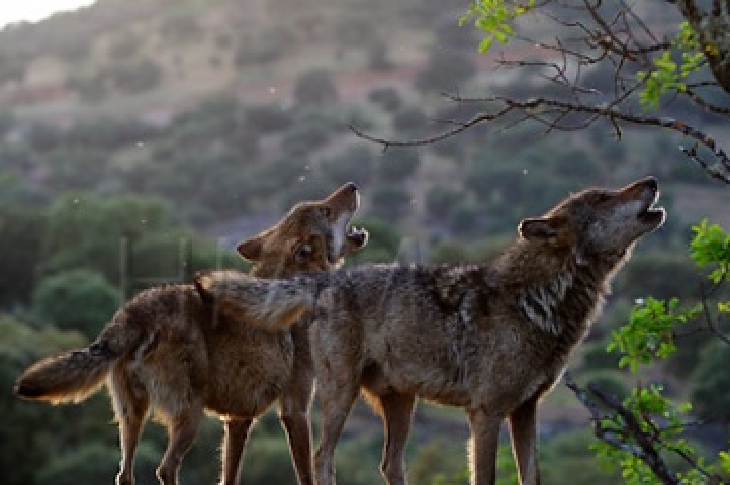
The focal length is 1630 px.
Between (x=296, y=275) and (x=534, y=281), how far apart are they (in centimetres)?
160

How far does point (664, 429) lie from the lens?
843 cm

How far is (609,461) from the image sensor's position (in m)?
8.33

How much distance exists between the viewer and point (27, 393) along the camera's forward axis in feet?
33.7

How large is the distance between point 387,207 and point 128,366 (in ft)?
224

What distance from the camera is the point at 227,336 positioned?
11.1m

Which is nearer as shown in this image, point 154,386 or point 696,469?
point 696,469

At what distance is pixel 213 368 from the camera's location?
11050 millimetres

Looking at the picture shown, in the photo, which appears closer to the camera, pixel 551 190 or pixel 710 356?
pixel 710 356

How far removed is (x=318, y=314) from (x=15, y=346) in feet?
108

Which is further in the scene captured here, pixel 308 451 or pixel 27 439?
pixel 27 439

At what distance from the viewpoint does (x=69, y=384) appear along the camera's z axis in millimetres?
10461

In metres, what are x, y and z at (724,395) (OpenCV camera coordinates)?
(10.13, 4.30, 45.65)

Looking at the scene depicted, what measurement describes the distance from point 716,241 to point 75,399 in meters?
4.49

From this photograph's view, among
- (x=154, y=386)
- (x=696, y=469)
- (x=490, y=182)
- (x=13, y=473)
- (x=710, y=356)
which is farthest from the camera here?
(x=490, y=182)

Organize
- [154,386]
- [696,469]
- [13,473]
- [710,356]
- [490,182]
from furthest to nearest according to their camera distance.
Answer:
[490,182] > [710,356] > [13,473] > [154,386] > [696,469]

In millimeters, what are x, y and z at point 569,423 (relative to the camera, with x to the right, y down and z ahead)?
(6699, 5937, 53272)

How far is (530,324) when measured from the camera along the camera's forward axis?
10.0 m

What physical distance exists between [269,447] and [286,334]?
96.4ft

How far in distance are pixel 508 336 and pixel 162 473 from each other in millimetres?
2621

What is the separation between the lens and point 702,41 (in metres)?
8.78

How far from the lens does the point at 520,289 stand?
10137 millimetres

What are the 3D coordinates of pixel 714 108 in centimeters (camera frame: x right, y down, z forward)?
(195, -75, 903)
